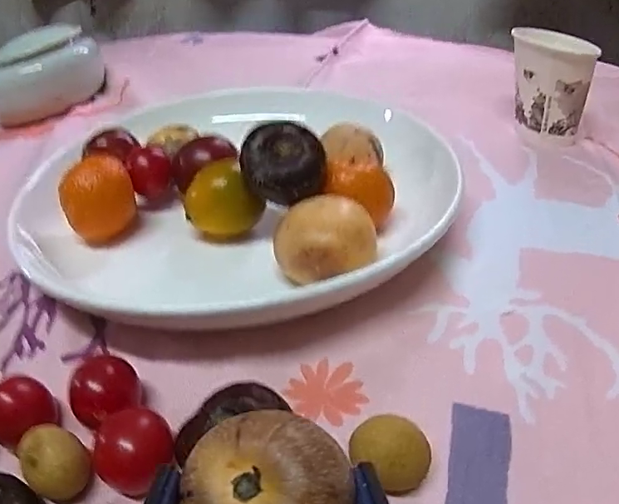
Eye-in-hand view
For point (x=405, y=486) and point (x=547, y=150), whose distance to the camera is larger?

Checking point (x=405, y=486) against point (x=547, y=150), the farther from the camera turns out to be point (x=547, y=150).

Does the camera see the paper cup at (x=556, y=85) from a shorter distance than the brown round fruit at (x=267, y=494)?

No.

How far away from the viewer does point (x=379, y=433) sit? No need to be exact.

Relative to the camera, point (x=379, y=433) sits at a depth of 6 inches.

